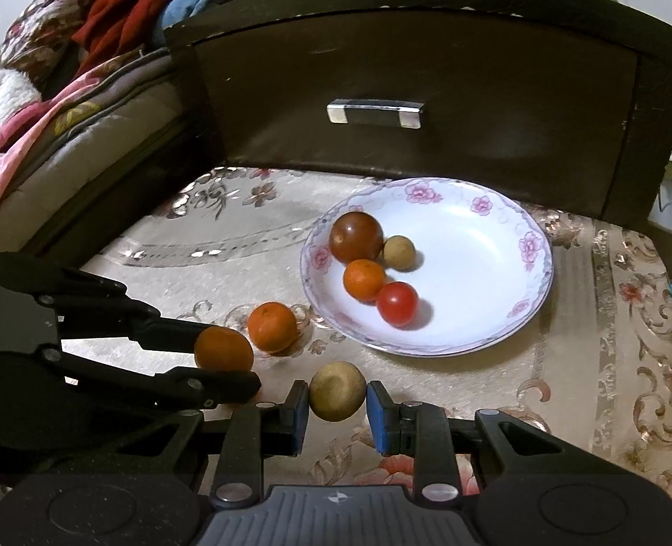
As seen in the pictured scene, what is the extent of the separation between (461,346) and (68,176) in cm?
42.6

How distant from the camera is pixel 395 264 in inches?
10.11

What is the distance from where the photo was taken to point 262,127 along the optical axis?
386 millimetres

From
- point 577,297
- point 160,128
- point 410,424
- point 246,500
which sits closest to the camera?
point 246,500

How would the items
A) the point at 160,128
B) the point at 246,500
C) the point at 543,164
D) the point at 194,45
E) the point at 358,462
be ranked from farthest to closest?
the point at 160,128, the point at 194,45, the point at 543,164, the point at 358,462, the point at 246,500

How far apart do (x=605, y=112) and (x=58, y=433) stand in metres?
0.367

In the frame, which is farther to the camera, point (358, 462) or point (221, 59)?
point (221, 59)

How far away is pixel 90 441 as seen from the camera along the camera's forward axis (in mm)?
73

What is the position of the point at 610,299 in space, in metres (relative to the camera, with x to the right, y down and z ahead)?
(0.214, 0.015, 0.212)

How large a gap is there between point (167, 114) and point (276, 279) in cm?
32.0

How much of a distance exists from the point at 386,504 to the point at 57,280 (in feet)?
0.546

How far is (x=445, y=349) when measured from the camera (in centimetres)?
18.2

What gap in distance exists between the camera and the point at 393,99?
29.3 cm

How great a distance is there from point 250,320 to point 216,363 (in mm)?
70

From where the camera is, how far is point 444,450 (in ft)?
0.221

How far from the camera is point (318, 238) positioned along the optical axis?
0.905 feet

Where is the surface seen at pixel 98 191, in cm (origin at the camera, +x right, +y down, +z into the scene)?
(-29.3, -10.8, 35.5)

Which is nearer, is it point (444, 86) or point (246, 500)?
point (246, 500)

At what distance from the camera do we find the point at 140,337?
159 mm

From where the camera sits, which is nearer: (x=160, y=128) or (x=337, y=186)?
(x=337, y=186)

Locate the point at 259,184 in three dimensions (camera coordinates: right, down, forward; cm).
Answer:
(-9.1, -10.7, 40.2)

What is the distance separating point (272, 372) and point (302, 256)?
3.41 inches

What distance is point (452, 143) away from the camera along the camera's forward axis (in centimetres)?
29.6
